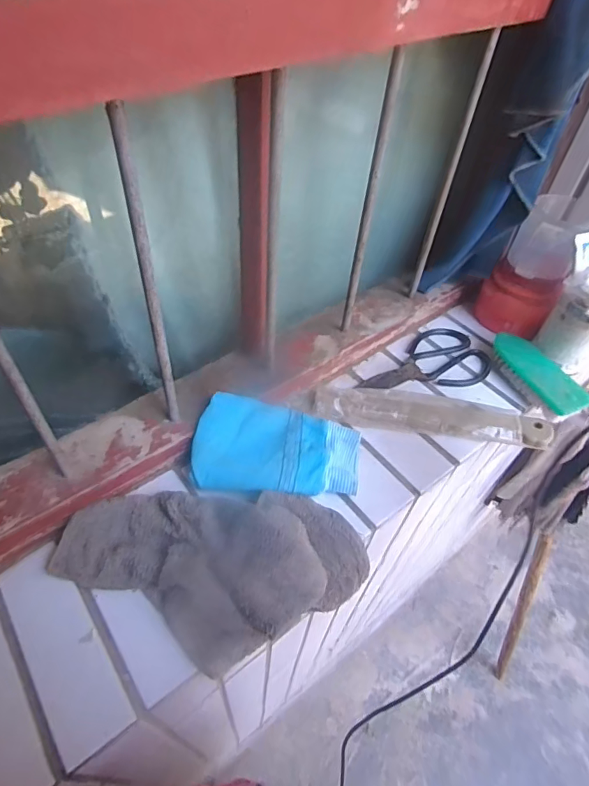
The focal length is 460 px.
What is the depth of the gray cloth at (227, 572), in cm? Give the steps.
Edge pixels: (46, 568), (370, 568)
Physical size across the line of sight ≈ 29.6 cm
Size in the image = 370 − 46 = 324 px
Distance = focal length × physical size / size in the image = 460 × 29.6 / 324 = 42.0 cm
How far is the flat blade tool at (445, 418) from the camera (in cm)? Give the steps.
Edge pixels: (306, 400), (555, 430)
Physical size across the line of sight ≈ 30.8 cm
Size in the image = √((555 − 306)² + (430 − 400)²) = 251 px
Distance = focal length × physical size / size in the image = 460 × 30.8 / 251 = 56.4 cm
